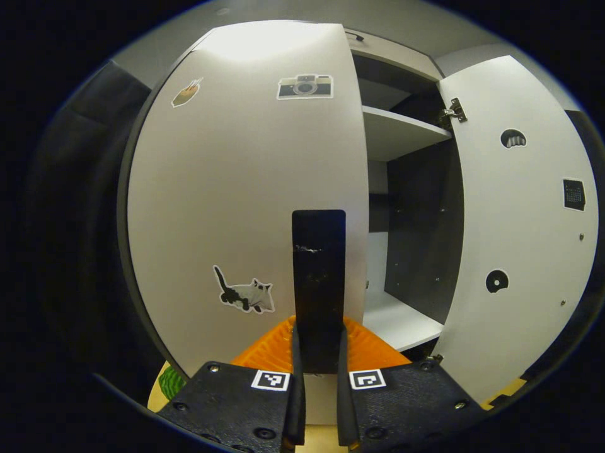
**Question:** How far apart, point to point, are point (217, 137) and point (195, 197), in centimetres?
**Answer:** Just about 6.9 centimetres.

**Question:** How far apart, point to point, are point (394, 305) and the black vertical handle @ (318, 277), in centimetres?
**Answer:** Just about 47.1 centimetres.

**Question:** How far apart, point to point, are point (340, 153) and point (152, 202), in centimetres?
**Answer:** Just about 19.3 centimetres.

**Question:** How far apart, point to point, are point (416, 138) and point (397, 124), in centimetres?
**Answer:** Just about 8.3 centimetres.

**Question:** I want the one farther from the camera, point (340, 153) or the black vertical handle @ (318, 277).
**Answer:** It would be point (340, 153).

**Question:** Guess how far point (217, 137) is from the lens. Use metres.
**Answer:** It's 0.166 metres away.

